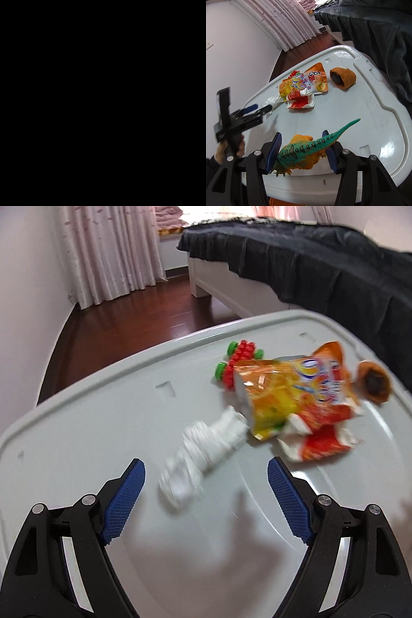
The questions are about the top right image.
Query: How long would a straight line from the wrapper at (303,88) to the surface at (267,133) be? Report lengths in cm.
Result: Straight line: 17.3 centimetres.
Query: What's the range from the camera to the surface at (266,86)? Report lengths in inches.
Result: Depth: 17.3 inches.
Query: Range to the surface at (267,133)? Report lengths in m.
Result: About 0.274 metres.
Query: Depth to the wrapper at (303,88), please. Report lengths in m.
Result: Close to 0.247 metres.
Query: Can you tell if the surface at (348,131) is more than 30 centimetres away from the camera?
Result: no
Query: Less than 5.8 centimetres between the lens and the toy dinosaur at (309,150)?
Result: no
